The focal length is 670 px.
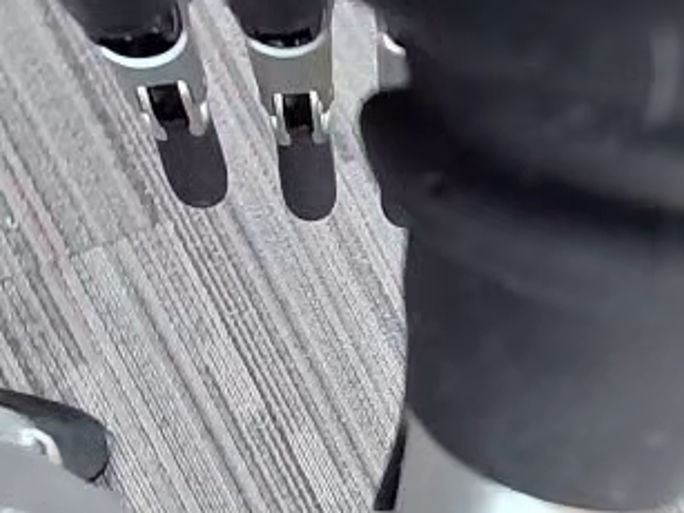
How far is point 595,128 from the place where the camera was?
0.149 feet

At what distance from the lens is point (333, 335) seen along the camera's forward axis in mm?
626

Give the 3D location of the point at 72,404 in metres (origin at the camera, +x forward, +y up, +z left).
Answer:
(0.534, -0.117, 0.210)

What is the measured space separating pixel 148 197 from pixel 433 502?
1.866 feet

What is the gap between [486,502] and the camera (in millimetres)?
61

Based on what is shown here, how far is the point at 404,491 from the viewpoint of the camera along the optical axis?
2.79 inches

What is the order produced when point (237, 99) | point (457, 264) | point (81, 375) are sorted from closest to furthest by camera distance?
point (457, 264), point (81, 375), point (237, 99)

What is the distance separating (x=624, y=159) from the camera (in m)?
0.05

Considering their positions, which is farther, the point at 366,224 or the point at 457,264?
the point at 366,224

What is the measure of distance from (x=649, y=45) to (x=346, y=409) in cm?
59.0

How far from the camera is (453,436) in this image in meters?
0.06

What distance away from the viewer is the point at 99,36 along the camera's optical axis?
119 mm

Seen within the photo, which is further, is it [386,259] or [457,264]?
[386,259]

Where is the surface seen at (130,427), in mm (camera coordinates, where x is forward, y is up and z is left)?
(544, -138, 169)

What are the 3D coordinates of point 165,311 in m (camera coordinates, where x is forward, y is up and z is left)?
(0.580, -0.047, 0.147)

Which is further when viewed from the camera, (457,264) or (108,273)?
(108,273)

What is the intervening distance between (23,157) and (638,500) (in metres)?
0.60

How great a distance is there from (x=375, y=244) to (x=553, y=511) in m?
0.61

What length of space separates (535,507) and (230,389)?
0.54 m

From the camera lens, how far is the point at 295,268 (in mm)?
632

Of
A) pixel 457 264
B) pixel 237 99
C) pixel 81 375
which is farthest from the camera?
pixel 237 99

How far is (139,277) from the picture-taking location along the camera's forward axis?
1.903ft
